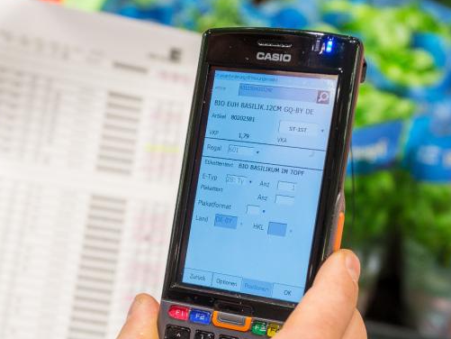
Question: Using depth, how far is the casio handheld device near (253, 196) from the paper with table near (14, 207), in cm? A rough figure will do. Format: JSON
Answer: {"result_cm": 13}

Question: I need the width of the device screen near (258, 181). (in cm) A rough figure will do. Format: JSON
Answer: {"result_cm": 5}

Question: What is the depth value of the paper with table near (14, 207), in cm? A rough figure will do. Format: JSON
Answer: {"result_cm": 54}

